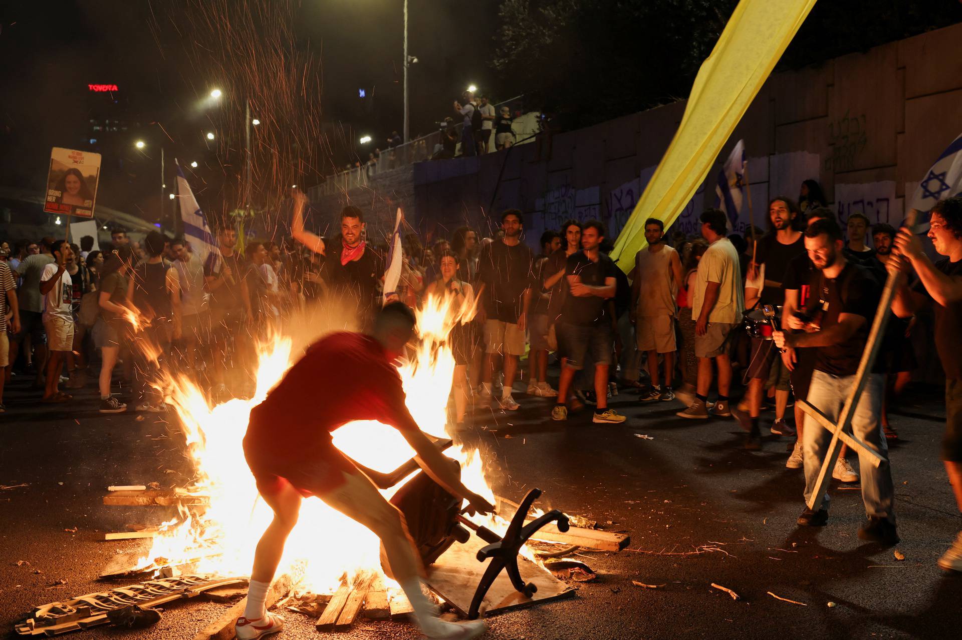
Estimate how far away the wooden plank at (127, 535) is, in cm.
537.5
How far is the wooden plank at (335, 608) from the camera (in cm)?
412.9
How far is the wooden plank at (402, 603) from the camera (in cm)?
414.5
